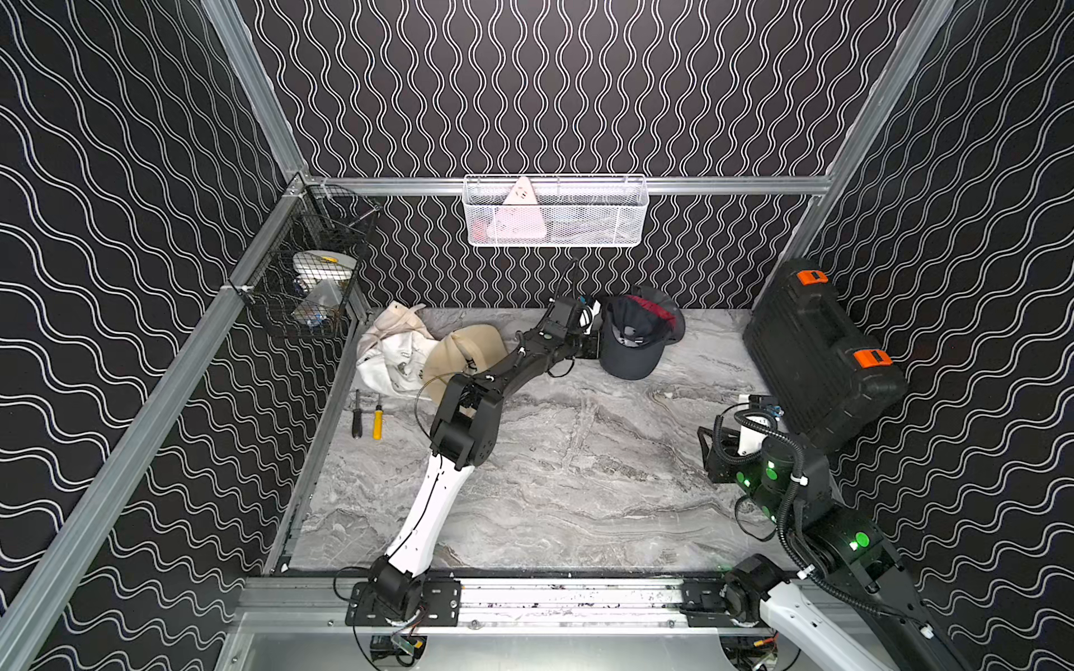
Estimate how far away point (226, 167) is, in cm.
72.8
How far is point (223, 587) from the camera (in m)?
0.721
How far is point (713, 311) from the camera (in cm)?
125.8
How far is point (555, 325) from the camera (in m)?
0.850
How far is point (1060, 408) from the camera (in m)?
0.520
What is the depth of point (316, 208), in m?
0.967
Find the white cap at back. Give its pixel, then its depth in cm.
(396, 364), 104.7 cm
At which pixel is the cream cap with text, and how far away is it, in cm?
(396, 318), 115.2 cm
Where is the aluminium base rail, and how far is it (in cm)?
(514, 601), 77.3 cm
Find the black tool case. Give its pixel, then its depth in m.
(802, 349), 0.891 m
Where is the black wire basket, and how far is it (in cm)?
(305, 282), 84.3 cm
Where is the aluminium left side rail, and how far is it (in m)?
(104, 496), 0.491 m
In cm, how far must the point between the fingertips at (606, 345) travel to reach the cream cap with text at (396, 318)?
57.7
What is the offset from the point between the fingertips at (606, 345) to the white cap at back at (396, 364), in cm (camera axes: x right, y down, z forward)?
-52.2, 4.7, 1.8
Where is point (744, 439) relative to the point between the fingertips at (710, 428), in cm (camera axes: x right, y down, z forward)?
1.7, 0.1, -8.4
